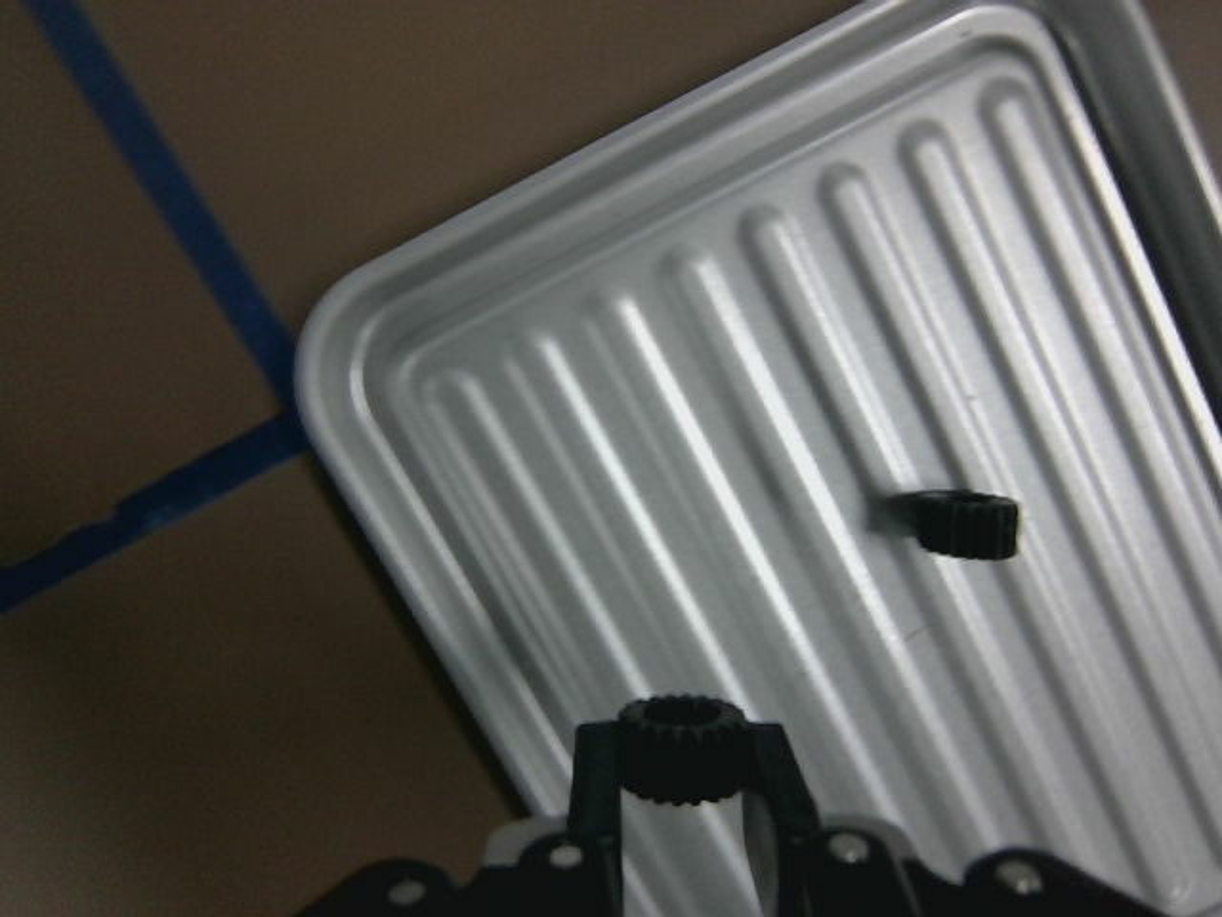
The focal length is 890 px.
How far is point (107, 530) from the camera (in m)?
0.21
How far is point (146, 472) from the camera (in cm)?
20.5
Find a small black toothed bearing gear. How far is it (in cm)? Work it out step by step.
Position in the image: (680, 740)
Endpoints: (621, 749), (745, 749)
Span in the image = 745 - 621 = 124 px
Real span: about 2.1 cm
Depth = focal length * real span / span in the image = 890 * 2.1 / 124 = 15.1 cm
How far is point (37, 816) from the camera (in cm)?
21.6
